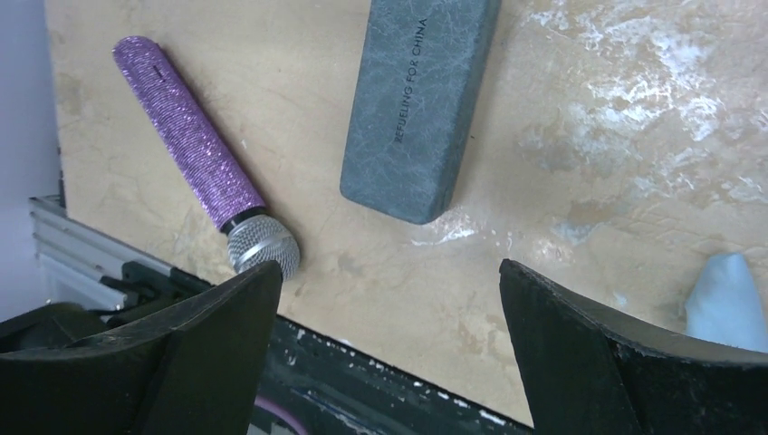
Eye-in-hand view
Not the length, the width: how wide is the purple glittery stick at (216,178)?
a) 0.057m
b) 0.038m
b) 0.038m
Estimate the distance between the camera and the light blue cloth at (724,307).
a) 0.266m
b) 0.181m
b) 0.181m
Range to the purple glittery stick at (216,178)?
a) 1.081m
b) 0.159m
c) 0.570m
d) 0.301m
d) 0.301m
